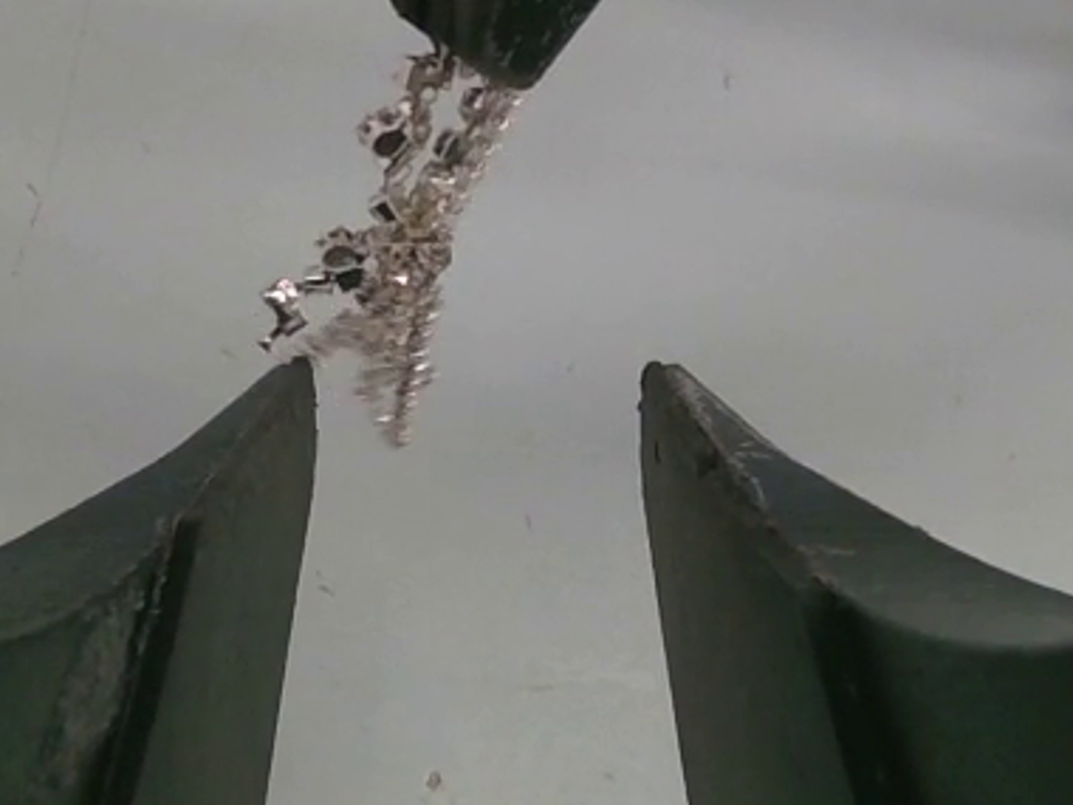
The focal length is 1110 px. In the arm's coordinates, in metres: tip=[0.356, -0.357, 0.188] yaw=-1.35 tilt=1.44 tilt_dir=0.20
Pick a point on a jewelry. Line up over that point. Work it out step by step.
Jewelry: pixel (391, 264)
Where the gripper would land: (383, 660)
Offset right in the image ≈ -0.014 m
Offset up in the image ≈ -0.003 m
Image right, in the arm's axes = (cos(yaw), sin(yaw)) = (cos(-1.35), sin(-1.35)) = (0.219, -0.976)
Image up, in the arm's axes = (-sin(yaw), cos(yaw)) = (0.976, 0.219)
Move = offset right × image right + offset up × image up = -0.014 × (0.219, -0.976) + (-0.003) × (0.976, 0.219) = (-0.006, 0.013) m
New position = tip + move = (0.356, -0.357) + (-0.006, 0.013) = (0.350, -0.344) m
Distance to move = √((-0.006)² + 0.013²) = 0.014 m
Lined up already (within 0.02 m)? 0.014 < 0.02, so yes
